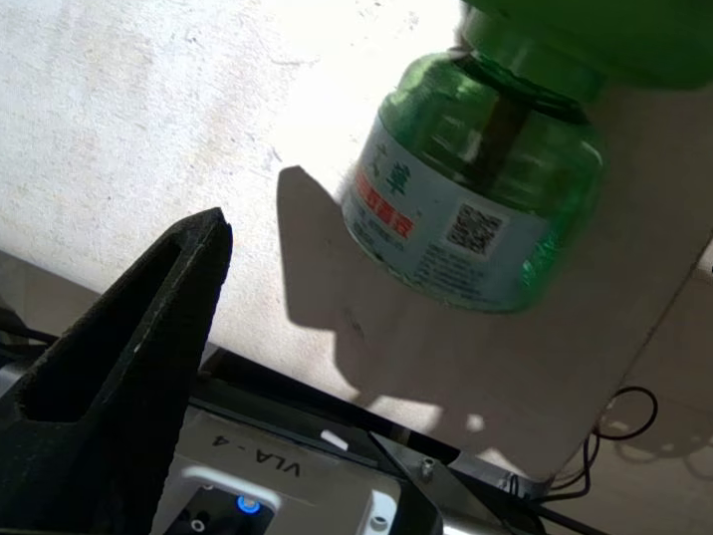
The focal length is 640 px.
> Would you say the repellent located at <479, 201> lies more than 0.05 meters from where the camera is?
Yes.
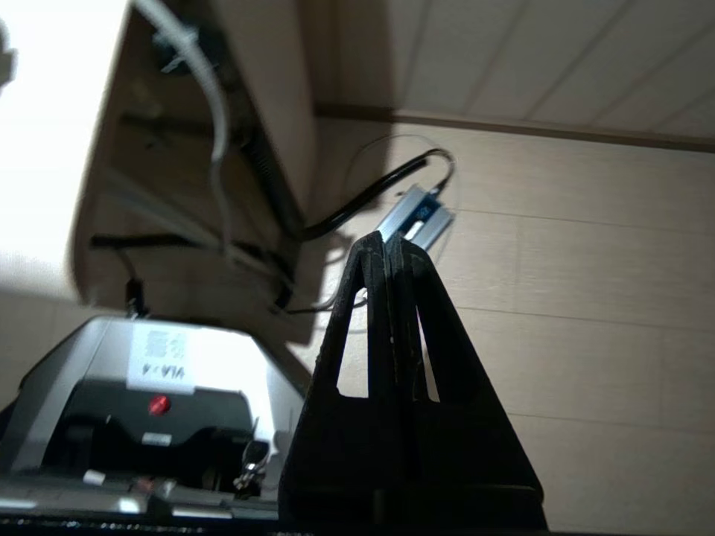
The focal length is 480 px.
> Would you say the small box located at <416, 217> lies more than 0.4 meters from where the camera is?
Yes.
